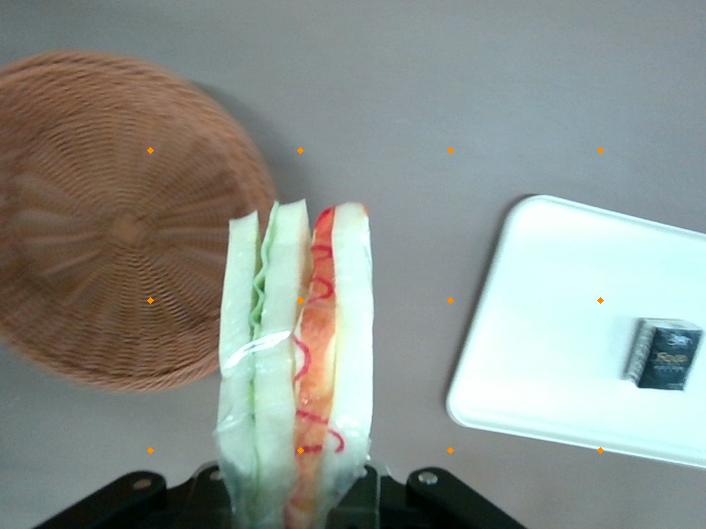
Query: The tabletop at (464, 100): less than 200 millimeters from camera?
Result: no
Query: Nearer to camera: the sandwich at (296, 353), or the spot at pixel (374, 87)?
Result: the sandwich at (296, 353)
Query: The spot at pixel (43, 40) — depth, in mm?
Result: 371 millimeters
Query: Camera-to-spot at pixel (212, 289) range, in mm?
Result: 422 millimeters
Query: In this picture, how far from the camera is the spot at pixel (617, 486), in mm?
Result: 518 millimeters
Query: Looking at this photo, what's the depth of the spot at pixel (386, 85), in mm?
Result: 390 millimeters
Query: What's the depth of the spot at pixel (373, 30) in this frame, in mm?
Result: 378 millimeters
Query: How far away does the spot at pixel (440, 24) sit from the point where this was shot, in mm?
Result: 378 millimeters
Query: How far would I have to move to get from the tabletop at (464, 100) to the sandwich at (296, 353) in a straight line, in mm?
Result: 359 millimeters
